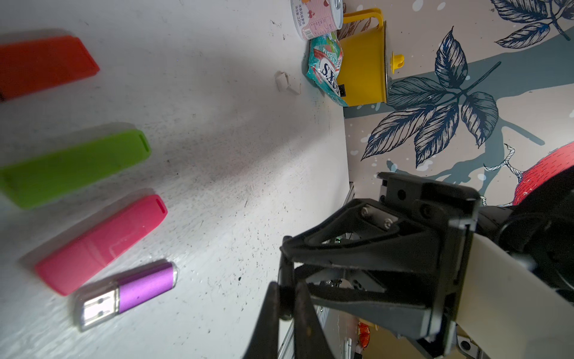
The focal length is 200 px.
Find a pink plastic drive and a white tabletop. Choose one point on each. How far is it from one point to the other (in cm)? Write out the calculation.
Pink plastic drive: pixel (102, 243), depth ≈ 10.4 cm
White tabletop: pixel (232, 139), depth ≈ 19.9 cm
Offset across the image ≈ 7.8 cm
Depth offset = 19.9 - 10.4 = 9.5 cm
Total distance = √(offset across the image² + depth offset²) = √(7.8² + 9.5²) = 12.3 cm
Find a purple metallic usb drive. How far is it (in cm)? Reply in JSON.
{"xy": [142, 284], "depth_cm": 12.0}
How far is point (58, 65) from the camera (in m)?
0.09
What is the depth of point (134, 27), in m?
0.12
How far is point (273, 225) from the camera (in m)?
0.26
